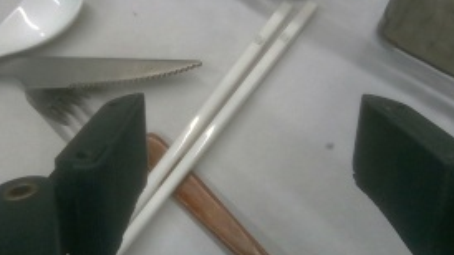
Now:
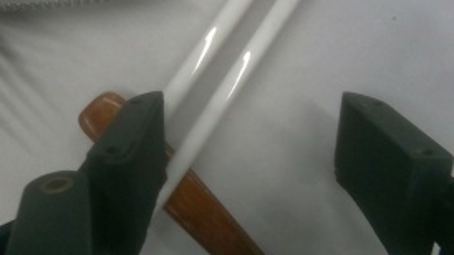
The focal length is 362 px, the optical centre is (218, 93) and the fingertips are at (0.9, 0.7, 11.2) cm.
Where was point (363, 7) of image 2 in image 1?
[308, 80]
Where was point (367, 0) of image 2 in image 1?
[310, 76]
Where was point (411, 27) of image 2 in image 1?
[341, 91]
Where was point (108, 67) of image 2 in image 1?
[151, 119]
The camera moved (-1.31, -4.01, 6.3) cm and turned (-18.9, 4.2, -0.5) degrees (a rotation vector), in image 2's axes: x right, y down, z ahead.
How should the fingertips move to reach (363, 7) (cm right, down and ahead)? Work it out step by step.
Same point in image 1: (308, 80)
Lens distortion: small
With the camera's turn undone = (308, 80) rotated by (18.9, -4.2, 0.5) degrees = (286, -44)
Parallax in x = 286 - 363 = -77 px
Pixels from centre = 286 - 218 = 68 px
Depth = (focal length * move right - pixels from centre * move ahead) / parallax = (362 * (-1.31) - 68 * 6.3) / (-77) = (-474.22 - 428.4) / (-77) = -902.62 / (-77) = 11.7 cm
Right of the camera = (x - centre x) * depth / focal length = (363 - 218) * 11.7 / 362 = 4.7 cm
Down from the camera = (y - centre y) * depth / focal length = (7 - 93) * 11.7 / 362 = -2.8 cm
From the fingertips = (right, down, depth) - fingertips = (4.7, -2.8, 11.7) - (0.9, 0.7, 11.2) = (3.8, -3.5, 0.5) cm
If I closed now, would that point be between the fingertips? no
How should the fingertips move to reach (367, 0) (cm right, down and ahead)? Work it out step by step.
Same point in image 1: (310, 76)
Lens distortion: small
With the camera's turn undone = (310, 76) rotated by (18.9, -4.2, 0.5) degrees = (288, -48)
Parallax in x = 288 - 367 = -79 px
Pixels from centre = 288 - 218 = 70 px
Depth = (focal length * move right - pixels from centre * move ahead) / parallax = (362 * (-1.31) - 70 * 6.3) / (-79) = (-474.22 - 441) / (-79) = -915.22 / (-79) = 11.6 cm
Right of the camera = (x - centre x) * depth / focal length = (367 - 218) * 11.6 / 362 = 4.8 cm
Down from the camera = (y - centre y) * depth / focal length = (0 - 93) * 11.6 / 362 = -3.0 cm
From the fingertips = (right, down, depth) - fingertips = (4.8, -3.0, 11.6) - (0.9, 0.7, 11.2) = (3.9, -3.7, 0.4) cm
If I closed now, would that point be between the fingertips? no
